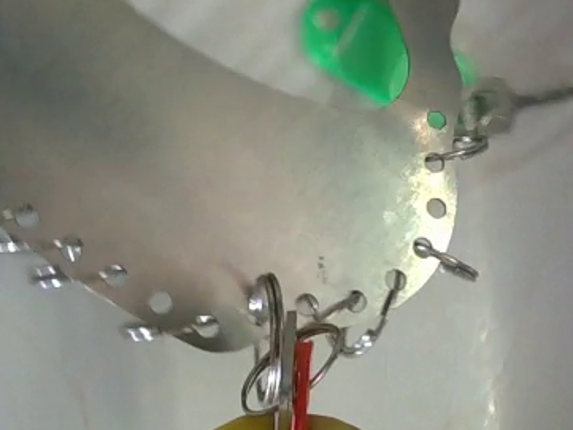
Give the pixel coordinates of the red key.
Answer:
(302, 384)

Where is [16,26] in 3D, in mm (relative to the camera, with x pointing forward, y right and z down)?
(133, -58, -40)

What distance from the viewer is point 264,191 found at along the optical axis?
0.469 ft

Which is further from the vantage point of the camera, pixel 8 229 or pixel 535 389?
pixel 535 389

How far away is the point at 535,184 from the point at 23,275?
0.13 m

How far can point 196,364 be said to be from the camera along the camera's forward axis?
0.14m

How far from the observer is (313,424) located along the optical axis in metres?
0.09

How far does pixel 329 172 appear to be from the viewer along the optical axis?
147mm

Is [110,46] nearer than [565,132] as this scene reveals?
Yes

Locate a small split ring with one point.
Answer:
[276, 321]

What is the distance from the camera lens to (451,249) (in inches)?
6.17

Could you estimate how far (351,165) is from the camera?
148mm

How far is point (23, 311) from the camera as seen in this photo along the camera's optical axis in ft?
0.45

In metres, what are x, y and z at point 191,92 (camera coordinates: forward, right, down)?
(0.141, -0.022, -0.028)

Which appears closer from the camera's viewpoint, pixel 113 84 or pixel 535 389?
pixel 113 84

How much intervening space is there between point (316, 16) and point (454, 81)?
3.8 cm

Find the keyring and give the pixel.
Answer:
(49,276)

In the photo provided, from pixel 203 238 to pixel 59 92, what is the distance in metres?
0.04

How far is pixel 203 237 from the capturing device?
13.9cm

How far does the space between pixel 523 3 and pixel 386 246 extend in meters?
0.07
